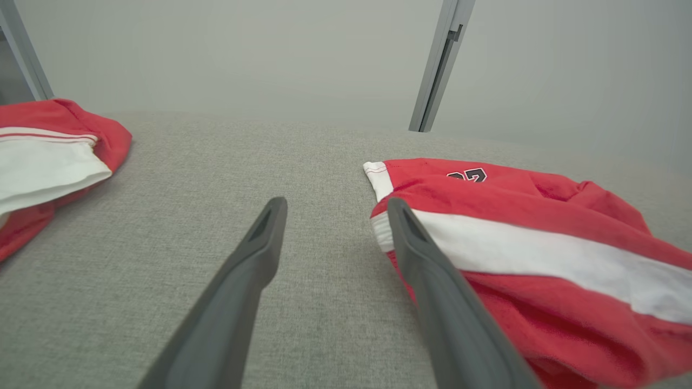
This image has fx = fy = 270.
the surface at (54, 311) depth value: 149 mm
the garment at (513, 254) camera range: 126 mm
Distance (the garment at (513, 254), the surface at (167, 93)): 819 mm
